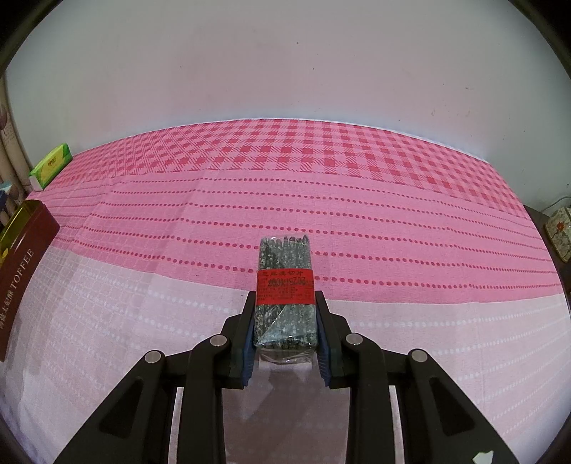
In terms of distance from the viewer, the red label is, compared with the pink checked cloth at 427,252, closer.
Since the red label won't move, the pink checked cloth at 427,252 must go to the left in the image to meet it.
